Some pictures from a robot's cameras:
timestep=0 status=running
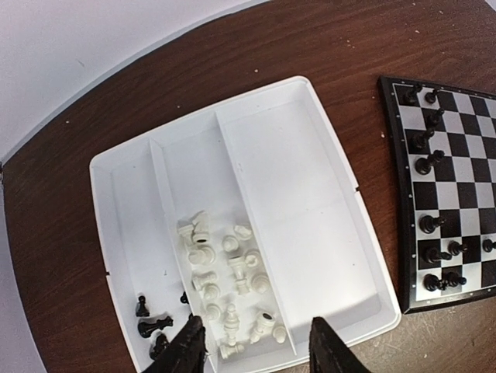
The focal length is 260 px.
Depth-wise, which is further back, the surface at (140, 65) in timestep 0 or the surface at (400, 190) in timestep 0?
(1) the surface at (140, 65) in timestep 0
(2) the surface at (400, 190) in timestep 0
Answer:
1
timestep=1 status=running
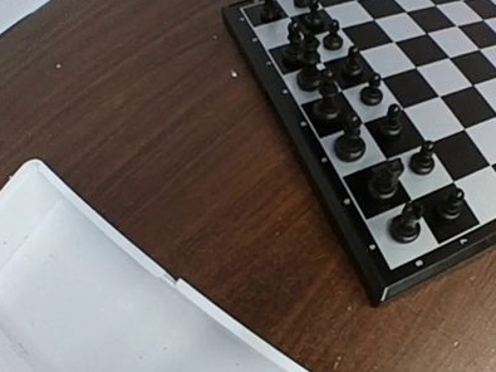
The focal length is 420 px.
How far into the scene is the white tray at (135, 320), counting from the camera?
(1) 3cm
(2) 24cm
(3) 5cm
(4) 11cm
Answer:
2
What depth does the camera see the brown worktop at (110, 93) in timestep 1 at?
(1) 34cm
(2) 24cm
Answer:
1
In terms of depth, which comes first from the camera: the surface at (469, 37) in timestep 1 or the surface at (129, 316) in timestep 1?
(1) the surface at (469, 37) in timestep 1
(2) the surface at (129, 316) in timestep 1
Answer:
2
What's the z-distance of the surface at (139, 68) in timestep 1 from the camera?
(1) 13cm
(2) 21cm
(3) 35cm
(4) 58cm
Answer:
3
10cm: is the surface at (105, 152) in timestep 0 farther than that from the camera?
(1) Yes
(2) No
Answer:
1
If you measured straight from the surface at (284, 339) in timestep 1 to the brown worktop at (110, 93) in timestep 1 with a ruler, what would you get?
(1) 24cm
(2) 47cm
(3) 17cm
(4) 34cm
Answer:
1
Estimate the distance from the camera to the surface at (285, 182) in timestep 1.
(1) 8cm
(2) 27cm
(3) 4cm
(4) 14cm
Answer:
2
